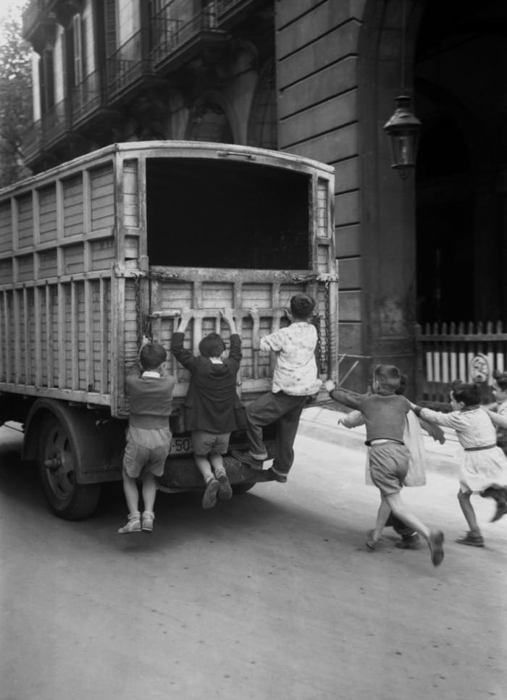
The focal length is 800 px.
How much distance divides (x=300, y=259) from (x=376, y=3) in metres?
6.16

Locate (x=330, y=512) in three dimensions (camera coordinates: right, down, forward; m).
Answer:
(0.64, 1.35, 6.69)

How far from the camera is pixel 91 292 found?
5.96 m

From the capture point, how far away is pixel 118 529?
19.8 feet

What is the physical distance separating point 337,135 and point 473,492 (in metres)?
7.53

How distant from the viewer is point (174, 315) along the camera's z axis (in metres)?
5.79

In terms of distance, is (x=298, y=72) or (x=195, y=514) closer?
(x=195, y=514)

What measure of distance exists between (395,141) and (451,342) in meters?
2.79

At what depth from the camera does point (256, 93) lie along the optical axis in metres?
16.0

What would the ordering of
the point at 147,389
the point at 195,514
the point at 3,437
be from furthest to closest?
1. the point at 3,437
2. the point at 195,514
3. the point at 147,389

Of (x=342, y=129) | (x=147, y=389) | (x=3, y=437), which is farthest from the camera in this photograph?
(x=342, y=129)

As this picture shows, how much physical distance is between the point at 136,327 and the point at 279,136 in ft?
28.1

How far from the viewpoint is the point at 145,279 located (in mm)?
5672

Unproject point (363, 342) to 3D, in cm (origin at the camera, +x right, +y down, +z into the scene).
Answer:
(157, -10, 1151)

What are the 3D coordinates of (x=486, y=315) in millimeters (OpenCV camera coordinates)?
(4659, -696, 16062)

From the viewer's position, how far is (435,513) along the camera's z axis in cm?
667

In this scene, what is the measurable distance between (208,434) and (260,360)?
84 centimetres

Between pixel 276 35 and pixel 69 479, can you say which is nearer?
pixel 69 479

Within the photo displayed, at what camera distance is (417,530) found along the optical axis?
525 cm

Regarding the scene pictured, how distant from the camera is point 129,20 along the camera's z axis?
71.1 ft

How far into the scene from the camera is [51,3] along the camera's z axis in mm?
27125

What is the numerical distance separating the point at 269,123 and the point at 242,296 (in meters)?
10.8

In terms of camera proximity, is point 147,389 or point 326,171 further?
point 326,171
